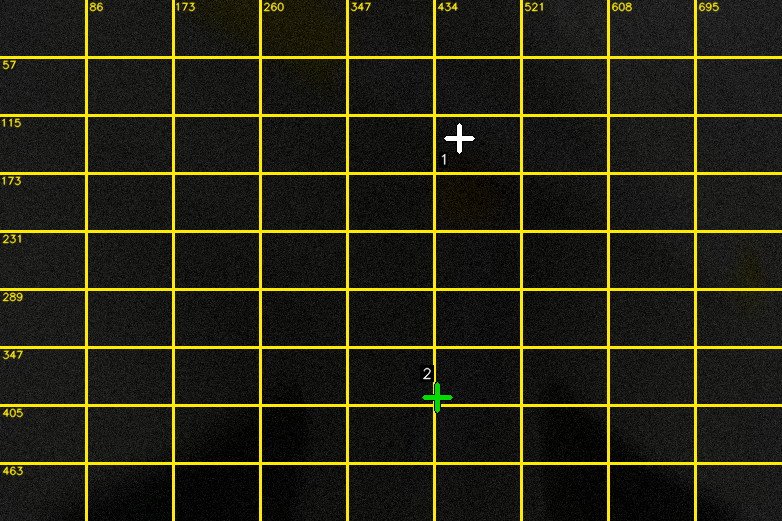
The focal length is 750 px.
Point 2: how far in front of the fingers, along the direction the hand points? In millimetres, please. Around 13 millimetres
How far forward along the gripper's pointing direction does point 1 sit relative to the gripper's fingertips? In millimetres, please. Around 34 millimetres
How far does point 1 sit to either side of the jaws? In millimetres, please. Right 7 millimetres
